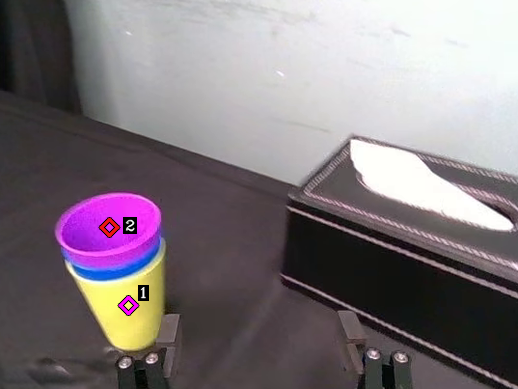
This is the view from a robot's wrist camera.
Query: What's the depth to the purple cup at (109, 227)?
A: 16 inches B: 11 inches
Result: B
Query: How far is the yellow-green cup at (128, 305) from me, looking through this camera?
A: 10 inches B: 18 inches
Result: A
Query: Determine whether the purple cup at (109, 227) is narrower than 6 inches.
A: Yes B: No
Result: A
